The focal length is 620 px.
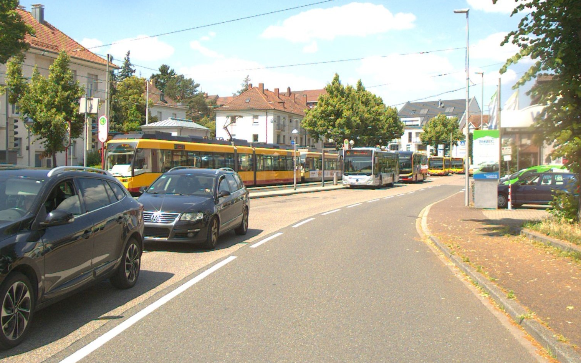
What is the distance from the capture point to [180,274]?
29.2 ft

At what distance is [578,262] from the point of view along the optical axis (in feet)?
32.8

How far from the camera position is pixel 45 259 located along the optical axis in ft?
18.2

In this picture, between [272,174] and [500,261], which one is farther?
[272,174]

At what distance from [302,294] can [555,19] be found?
9566mm

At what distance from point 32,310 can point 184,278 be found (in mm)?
3272

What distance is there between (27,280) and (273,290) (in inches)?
128

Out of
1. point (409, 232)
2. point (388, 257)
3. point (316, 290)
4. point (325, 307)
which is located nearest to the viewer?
point (325, 307)

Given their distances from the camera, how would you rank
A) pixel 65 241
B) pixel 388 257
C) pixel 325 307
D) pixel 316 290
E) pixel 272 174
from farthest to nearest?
pixel 272 174 → pixel 388 257 → pixel 316 290 → pixel 325 307 → pixel 65 241

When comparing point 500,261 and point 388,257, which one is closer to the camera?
point 500,261

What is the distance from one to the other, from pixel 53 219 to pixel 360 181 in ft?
138

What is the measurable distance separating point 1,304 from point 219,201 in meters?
7.23

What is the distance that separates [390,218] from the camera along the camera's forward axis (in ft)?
66.6

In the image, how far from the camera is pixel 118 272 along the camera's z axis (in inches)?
302

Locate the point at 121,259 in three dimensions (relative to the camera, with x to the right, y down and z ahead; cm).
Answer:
(-207, 91, 758)

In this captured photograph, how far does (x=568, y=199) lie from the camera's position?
13.7 metres

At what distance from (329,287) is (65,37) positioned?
53.6 metres

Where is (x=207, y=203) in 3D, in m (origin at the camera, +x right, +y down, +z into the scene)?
(-1.60, 0.40, 11.90)

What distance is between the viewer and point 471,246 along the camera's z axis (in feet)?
40.1

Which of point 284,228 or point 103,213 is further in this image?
point 284,228

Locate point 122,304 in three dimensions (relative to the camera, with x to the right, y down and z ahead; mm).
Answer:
(-1860, 1302, 6848)

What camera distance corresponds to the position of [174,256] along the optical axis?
34.9 ft

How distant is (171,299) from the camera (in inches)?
282
